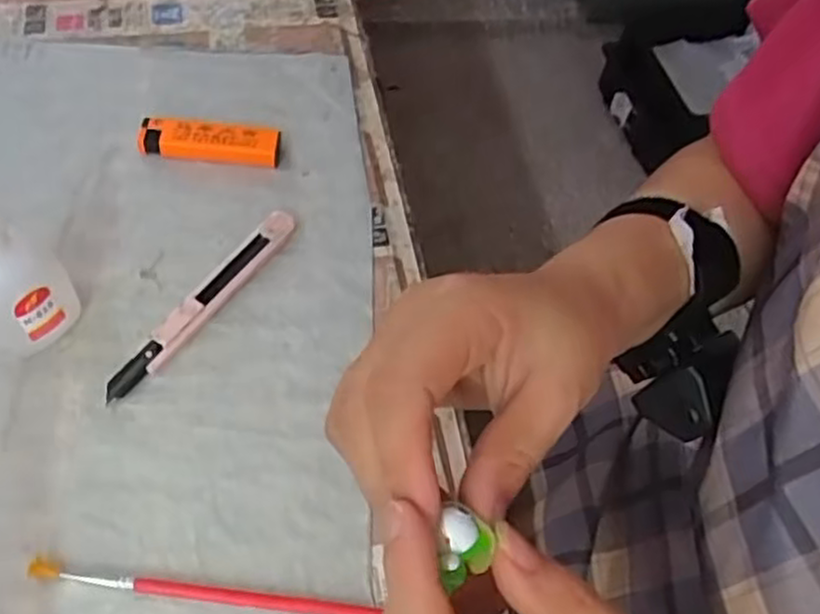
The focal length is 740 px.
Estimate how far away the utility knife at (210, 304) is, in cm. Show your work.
Opposite edges: (291, 214), (106, 401)
True span across the line of sight: about 13.5 cm
Span in the image = sqrt((291 - 106)^2 + (401 - 214)^2) = 263 px
Distance = focal length * true span / span in the image = 740 * 13.5 / 263 = 38.0 cm
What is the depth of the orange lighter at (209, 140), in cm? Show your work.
Opposite edges: (137, 134), (280, 148)
True span across the line of sight: about 8.4 cm
Span in the image = sqrt((280 - 137)^2 + (148 - 134)^2) = 144 px
Distance = focal length * true span / span in the image = 740 * 8.4 / 144 = 43.2 cm
